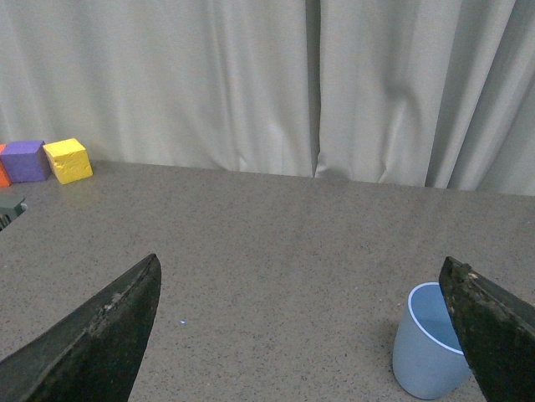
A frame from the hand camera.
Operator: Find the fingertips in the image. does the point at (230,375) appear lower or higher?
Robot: lower
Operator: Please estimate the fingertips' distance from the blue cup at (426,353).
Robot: 25.1 cm
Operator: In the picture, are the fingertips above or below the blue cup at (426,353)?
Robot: above
